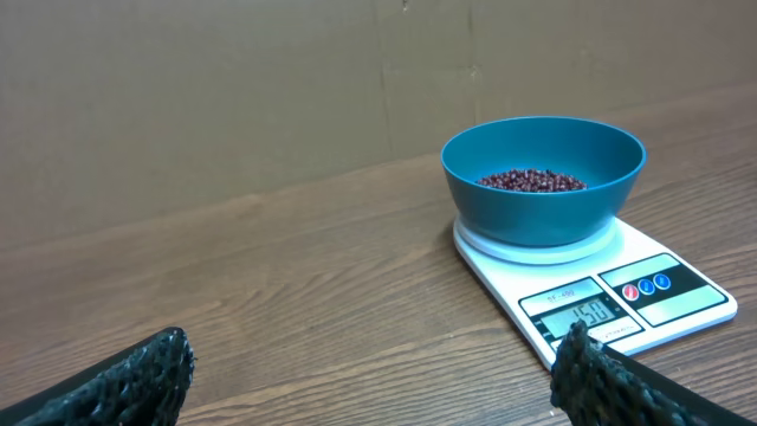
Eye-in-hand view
From the end effector fingertips to the bowl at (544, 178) it is thirteen inches.
Aligning the TCP with the scale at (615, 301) requires a shift to the right.
